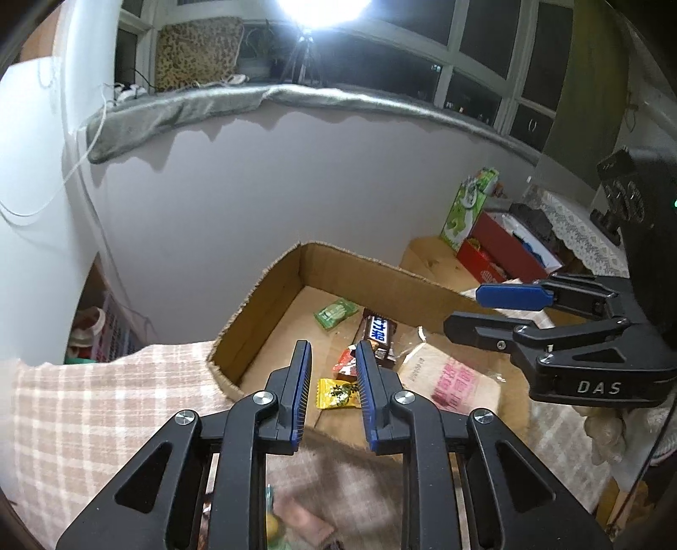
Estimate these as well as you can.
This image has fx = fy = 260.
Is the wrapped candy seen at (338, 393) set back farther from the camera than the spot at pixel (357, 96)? no
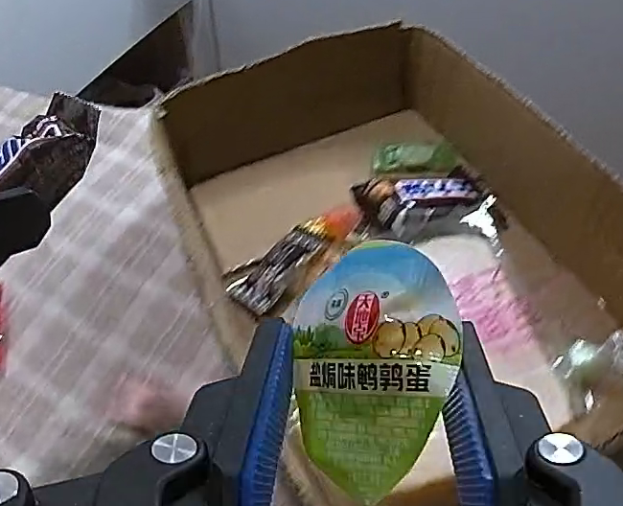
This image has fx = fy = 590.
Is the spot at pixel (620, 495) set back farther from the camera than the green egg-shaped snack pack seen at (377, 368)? no
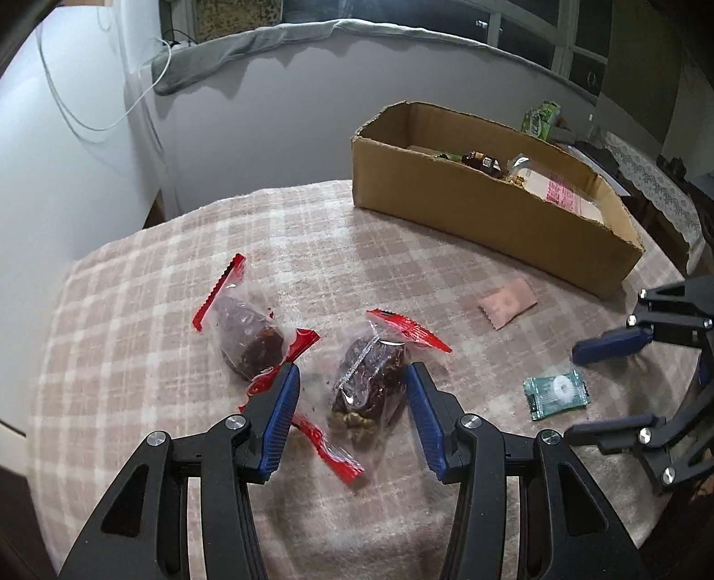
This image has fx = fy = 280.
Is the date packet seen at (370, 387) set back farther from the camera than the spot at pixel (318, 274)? no
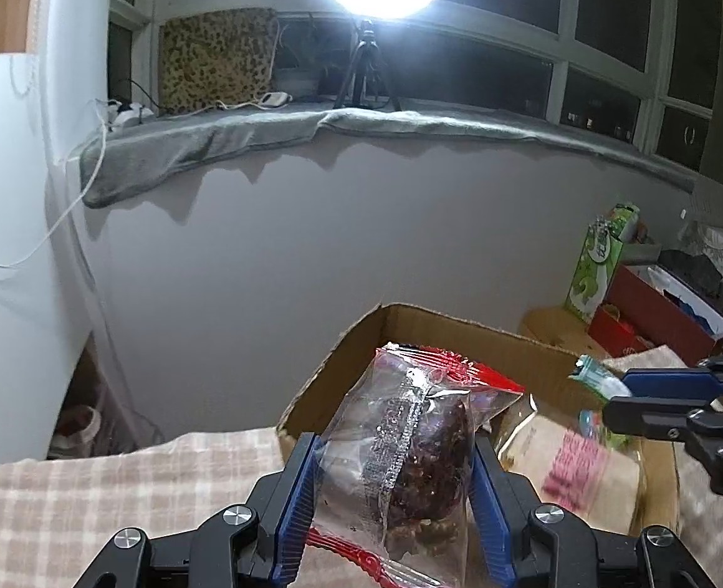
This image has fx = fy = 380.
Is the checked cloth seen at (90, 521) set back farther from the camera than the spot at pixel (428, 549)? yes
